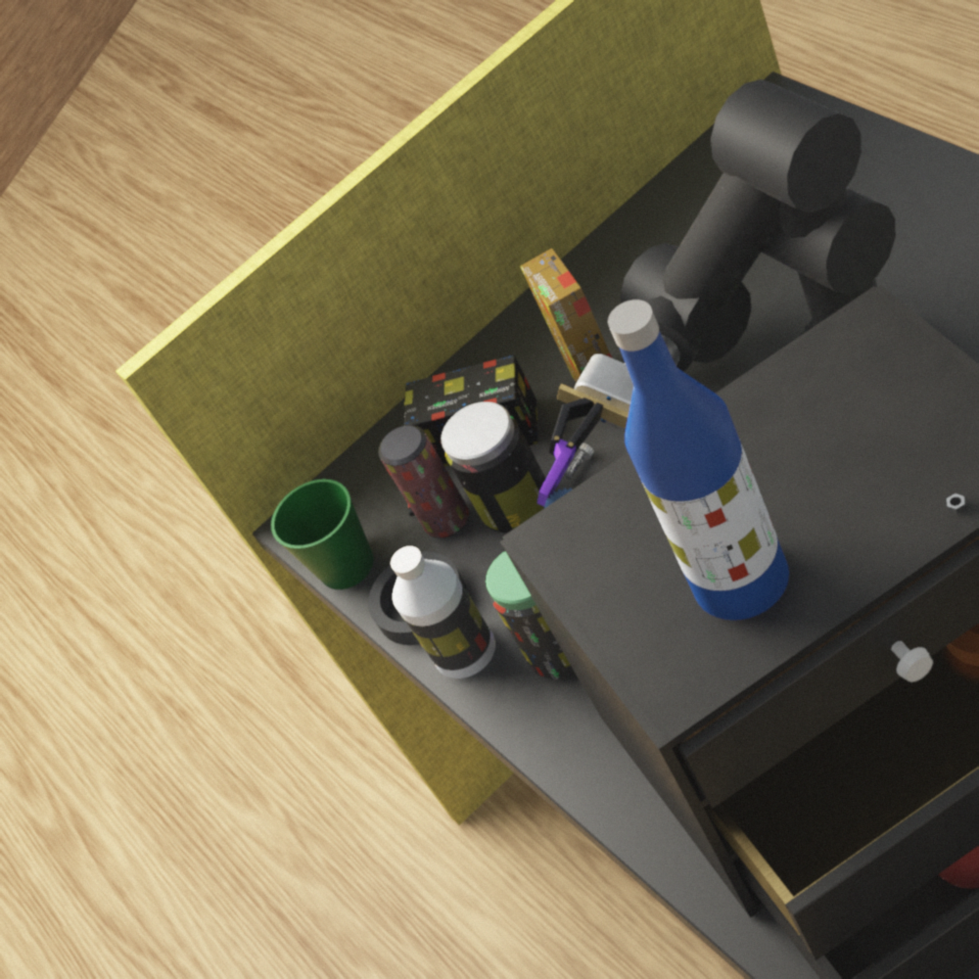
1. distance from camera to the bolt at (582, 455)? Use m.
roughly 1.90 m
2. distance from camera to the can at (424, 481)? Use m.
roughly 1.84 m
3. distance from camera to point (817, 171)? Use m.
roughly 1.61 m
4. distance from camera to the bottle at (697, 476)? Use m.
roughly 1.24 m
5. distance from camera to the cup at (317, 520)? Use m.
roughly 1.93 m
